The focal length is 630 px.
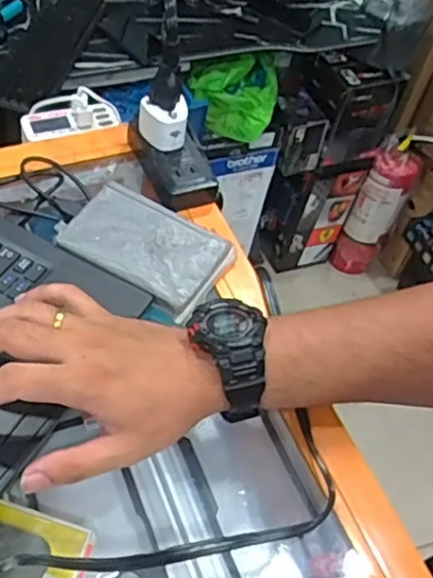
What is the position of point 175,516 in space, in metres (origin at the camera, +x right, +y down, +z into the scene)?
(-0.028, 0.155, 0.417)

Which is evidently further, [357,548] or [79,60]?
[79,60]

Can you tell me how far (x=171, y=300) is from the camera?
0.46 m

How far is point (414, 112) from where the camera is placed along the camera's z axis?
1.81 m

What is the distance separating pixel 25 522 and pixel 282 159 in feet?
4.92

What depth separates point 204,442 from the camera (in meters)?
0.46

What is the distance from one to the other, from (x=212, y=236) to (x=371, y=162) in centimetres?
144.9

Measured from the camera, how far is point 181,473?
1.415ft

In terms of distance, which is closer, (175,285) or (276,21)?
(175,285)

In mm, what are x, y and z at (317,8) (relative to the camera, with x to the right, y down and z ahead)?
(224, -650, 1590)

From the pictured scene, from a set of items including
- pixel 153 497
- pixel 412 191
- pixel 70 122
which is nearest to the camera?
pixel 153 497

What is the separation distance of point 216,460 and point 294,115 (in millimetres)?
1374

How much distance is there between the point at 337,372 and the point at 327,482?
0.07 metres

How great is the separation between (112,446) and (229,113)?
1356mm

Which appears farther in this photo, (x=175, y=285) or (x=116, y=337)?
(x=175, y=285)

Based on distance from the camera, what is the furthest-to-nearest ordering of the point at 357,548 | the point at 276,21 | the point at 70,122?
the point at 276,21 > the point at 70,122 > the point at 357,548

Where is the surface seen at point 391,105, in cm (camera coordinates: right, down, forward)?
(43.8, -46.5, 176.2)

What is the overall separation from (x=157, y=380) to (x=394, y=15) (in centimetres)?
144.9

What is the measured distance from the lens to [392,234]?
210.4 cm

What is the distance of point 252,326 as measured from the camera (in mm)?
389

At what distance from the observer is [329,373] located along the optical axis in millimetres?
394

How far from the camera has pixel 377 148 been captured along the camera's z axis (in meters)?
1.84

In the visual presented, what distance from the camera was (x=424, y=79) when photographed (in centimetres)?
176.6
